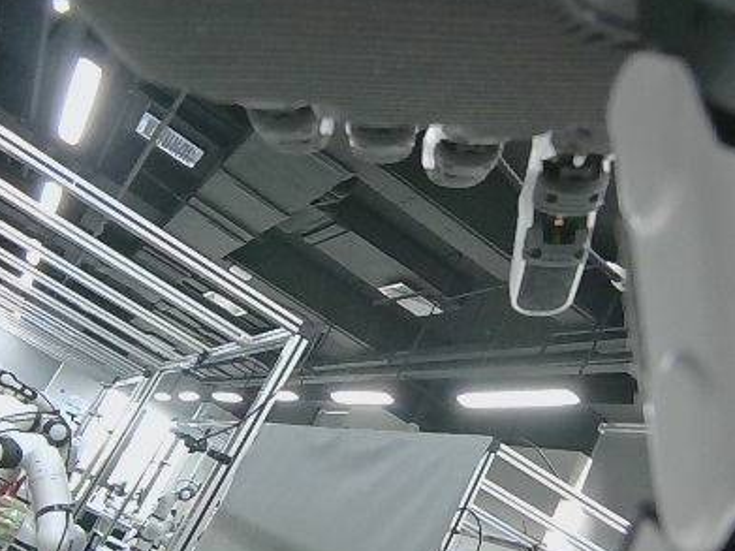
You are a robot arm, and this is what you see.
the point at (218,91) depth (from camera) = 97 mm.
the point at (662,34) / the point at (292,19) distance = 35 mm.
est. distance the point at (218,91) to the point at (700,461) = 63 mm.
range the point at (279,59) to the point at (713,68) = 42 mm.
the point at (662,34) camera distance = 78 mm.
